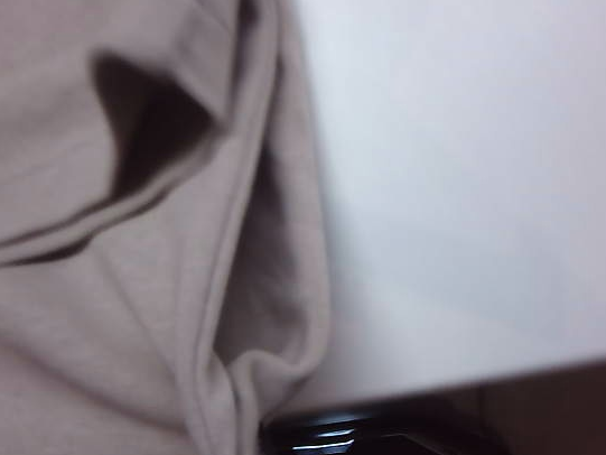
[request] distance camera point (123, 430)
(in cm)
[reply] ~12.6 cm
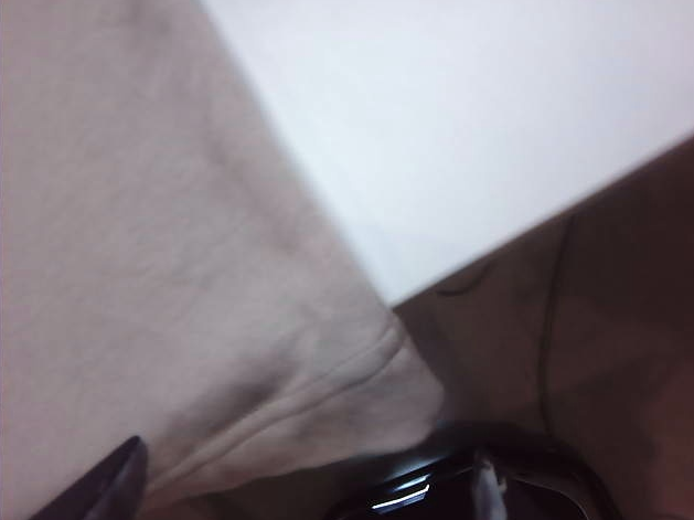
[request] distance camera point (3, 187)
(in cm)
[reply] ~17.7 cm
